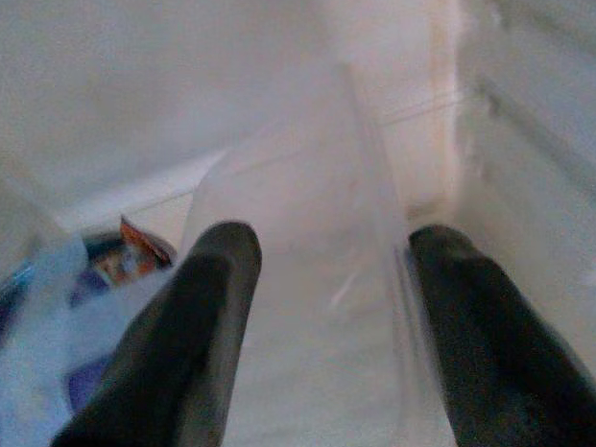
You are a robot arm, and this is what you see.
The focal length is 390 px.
the spot at (x=449, y=151) z distance from camera:
12 inches
viewer distance to the spot at (x=171, y=26):
8 inches
dist the spot at (x=169, y=43) to the spot at (x=248, y=58):
2 inches
distance from the spot at (x=171, y=26) to the spot at (x=247, y=237):
7 inches
depth of the spot at (x=169, y=43):
9 inches
camera-nearest of the spot at (x=247, y=237) and the spot at (x=248, y=58):
The spot at (x=247, y=237)
nearest pick (the spot at (x=567, y=152), the spot at (x=536, y=186)):
The spot at (x=567, y=152)
the spot at (x=449, y=151) ↔ the spot at (x=567, y=152) distance:
5 inches
